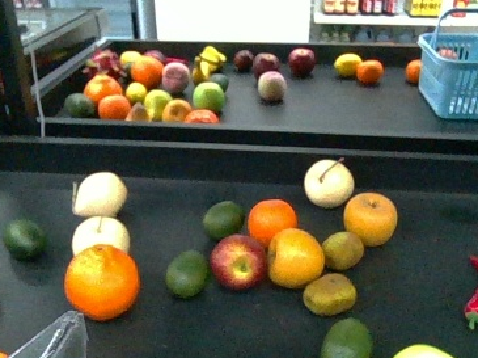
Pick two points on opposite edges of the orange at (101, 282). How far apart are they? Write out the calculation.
Actual span: about 9.6 cm
Edge pixels: (68, 265), (135, 299)
Span in pixels = sqrt((135 - 68)^2 + (299 - 265)^2) = 75 px
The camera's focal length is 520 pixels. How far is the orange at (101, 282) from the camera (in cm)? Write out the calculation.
Distance from the camera = focal length * actual span / span in pixels = 520 * 9.6 / 75 = 66.6 cm
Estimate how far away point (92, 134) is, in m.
1.159
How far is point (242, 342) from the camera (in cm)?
66.3
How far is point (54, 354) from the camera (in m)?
0.085
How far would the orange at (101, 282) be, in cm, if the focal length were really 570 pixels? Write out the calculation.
Distance from the camera = focal length * actual span / span in pixels = 570 * 9.6 / 75 = 73.0 cm
